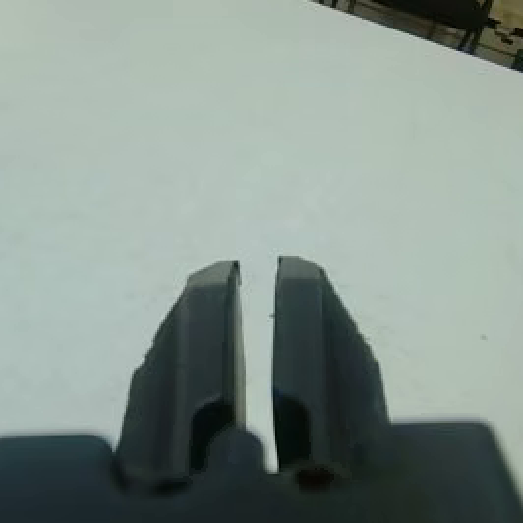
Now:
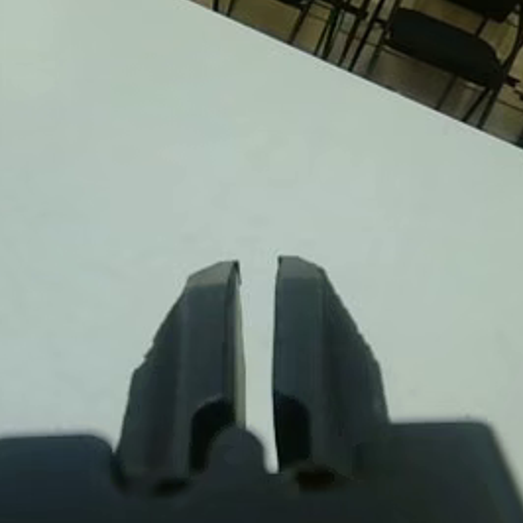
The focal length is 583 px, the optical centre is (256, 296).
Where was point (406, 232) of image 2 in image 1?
[412, 166]
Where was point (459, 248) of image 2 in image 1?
[469, 178]
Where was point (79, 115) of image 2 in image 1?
[56, 74]
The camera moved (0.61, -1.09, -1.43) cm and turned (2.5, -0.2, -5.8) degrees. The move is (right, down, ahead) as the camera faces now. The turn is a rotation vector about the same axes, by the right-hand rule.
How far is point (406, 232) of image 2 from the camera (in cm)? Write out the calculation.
In image 1: (412, 166)
Lens distortion: small
With the camera's turn undone = (412, 166) rotated by (-2.5, 0.2, 5.8) degrees = (424, 209)
Parallax in y = 209 - 232 = -23 px
Pixels from centre = 209 - 296 = -87 px
Depth = (focal length · move down - pixels from centre · move ahead) / parallax = (583 · (-1.09) - (-87) · (-1.43)) / (-23) = (-635.47 - 124.41) / (-23) = -759.88 / (-23) = 33.0 cm
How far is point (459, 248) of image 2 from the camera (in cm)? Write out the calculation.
In image 1: (469, 178)
Lens distortion: small
With the camera's turn undone = (469, 178) rotated by (-2.5, 0.2, 5.8) degrees = (479, 226)
Parallax in y = 226 - 248 = -22 px
Pixels from centre = 226 - 296 = -70 px
Depth = (focal length · move down - pixels from centre · move ahead) / parallax = (583 · (-1.09) - (-70) · (-1.43)) / (-22) = (-635.47 - 100.1) / (-22) = -735.57 / (-22) = 33.4 cm
